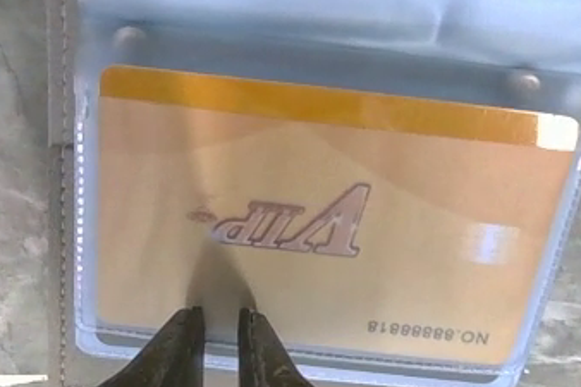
1. I need the length of the orange-gold plastic credit card. (in cm)
About 8.5 cm
2. Estimate how far from the lens the orange-gold plastic credit card is. (in cm)
About 13.7 cm
